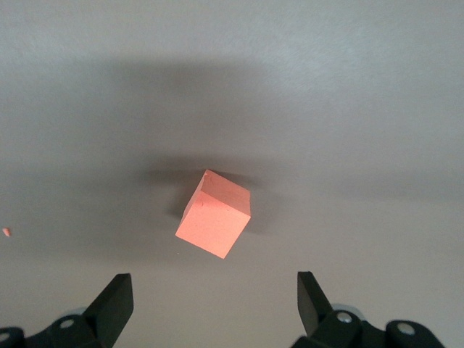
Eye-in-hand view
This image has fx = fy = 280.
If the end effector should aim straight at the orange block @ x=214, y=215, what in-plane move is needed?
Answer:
The move is 8 millimeters left and 4 millimeters up.
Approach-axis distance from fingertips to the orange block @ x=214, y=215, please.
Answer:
That'd be 124 millimeters.
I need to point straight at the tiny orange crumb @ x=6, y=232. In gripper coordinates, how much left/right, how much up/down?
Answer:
Aligning the claw with the tiny orange crumb @ x=6, y=232 in the end effector's frame takes 295 millimeters left and 42 millimeters down.
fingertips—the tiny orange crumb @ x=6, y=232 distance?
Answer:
I'd put it at 366 millimeters.
